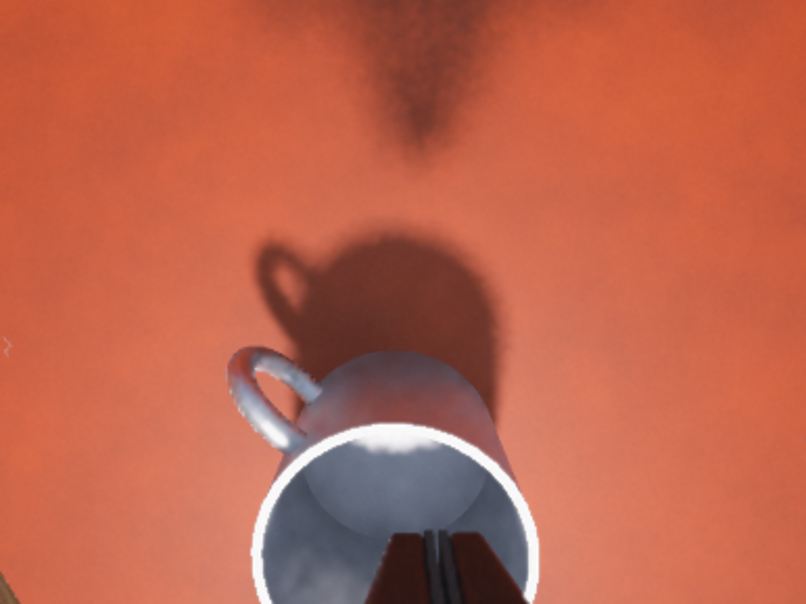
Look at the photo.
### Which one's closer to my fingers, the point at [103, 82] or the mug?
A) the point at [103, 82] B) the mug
B

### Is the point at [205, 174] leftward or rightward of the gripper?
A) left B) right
A

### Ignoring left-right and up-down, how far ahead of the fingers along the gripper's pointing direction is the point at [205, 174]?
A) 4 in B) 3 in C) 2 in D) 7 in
D

